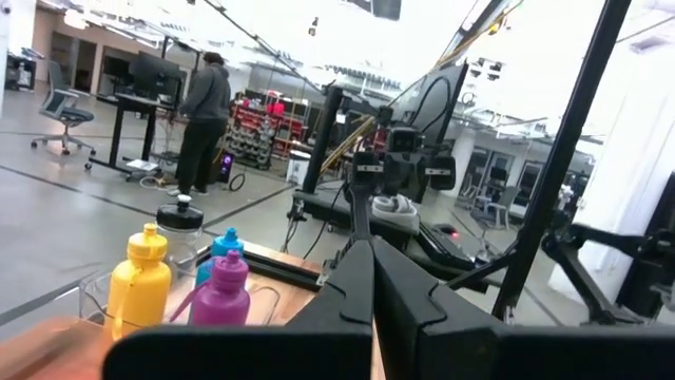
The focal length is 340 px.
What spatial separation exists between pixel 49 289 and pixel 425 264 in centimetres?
205.8

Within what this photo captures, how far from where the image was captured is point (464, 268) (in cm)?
111.6

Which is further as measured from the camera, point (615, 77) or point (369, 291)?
point (615, 77)

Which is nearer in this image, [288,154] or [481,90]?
[481,90]

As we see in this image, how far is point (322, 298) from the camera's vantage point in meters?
0.068

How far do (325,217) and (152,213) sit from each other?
8.992 ft

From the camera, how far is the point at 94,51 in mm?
5103

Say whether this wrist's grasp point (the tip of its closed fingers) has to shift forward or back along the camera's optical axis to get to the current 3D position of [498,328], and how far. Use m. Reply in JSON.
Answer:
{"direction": "back", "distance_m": 0.072}

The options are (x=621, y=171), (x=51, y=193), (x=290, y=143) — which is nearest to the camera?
(x=51, y=193)

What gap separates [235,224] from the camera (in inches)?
143.56

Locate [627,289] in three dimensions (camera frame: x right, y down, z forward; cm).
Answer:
(334.7, 112.7, 394.7)

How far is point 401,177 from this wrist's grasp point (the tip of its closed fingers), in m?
0.489

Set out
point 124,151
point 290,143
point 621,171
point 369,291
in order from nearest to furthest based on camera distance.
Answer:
point 369,291 < point 621,171 < point 124,151 < point 290,143

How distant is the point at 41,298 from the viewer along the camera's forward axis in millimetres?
1793

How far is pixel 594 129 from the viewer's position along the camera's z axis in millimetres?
4114

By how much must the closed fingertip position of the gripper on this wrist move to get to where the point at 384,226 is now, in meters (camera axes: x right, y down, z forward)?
(0.137, 0.091, 1.032)

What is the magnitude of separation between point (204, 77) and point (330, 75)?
7.453 feet

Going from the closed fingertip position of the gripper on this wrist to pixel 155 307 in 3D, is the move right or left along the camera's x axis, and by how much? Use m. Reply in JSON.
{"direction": "left", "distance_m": 0.266}

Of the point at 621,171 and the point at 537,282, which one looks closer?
the point at 621,171

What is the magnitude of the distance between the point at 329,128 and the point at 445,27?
13.597ft

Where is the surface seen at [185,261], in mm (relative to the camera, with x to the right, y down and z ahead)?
(-242, 106, 531)

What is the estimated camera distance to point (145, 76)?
393.6cm

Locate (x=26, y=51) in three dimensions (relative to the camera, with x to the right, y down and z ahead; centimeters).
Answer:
(-467.7, -211.7, 505.4)

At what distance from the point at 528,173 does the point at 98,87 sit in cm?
667.9

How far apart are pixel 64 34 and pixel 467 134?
246.87 inches

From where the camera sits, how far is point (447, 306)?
6.5 cm

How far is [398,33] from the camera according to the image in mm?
5057
